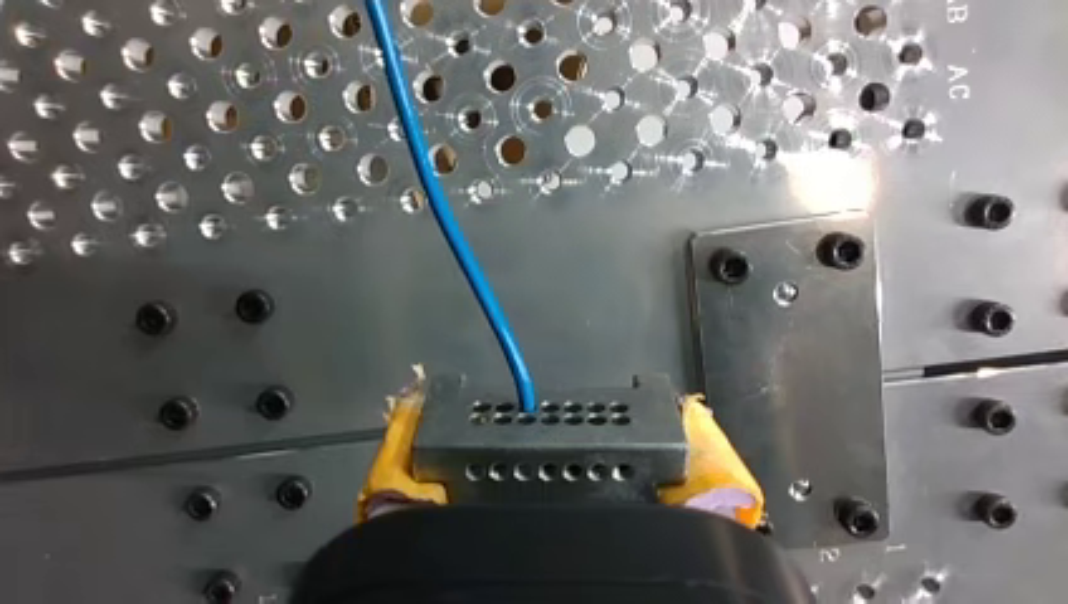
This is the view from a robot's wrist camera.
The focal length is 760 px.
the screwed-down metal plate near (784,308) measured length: 10 cm
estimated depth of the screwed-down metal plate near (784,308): 22 cm
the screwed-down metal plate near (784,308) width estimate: 5 cm
